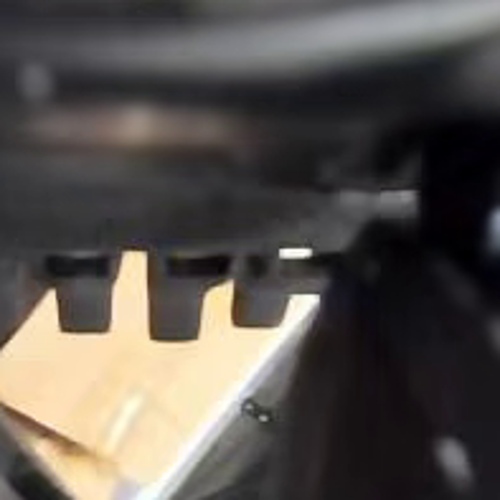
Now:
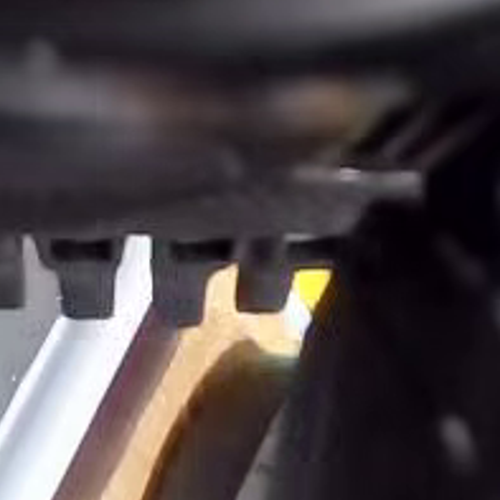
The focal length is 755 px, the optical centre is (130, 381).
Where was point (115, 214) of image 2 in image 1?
on the gripper
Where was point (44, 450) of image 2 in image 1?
out of view
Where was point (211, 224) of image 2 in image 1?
on the gripper
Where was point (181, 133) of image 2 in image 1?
on the gripper
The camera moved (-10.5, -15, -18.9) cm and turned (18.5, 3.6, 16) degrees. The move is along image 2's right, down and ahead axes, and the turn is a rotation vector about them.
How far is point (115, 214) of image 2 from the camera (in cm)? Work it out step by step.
Match in image 1: it moves with the camera, so can't triangulate
Depth by eye: about 6.8 cm
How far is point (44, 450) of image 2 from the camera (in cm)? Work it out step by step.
Match in image 1: out of view, so can't triangulate
Depth by eye: about 29.6 cm
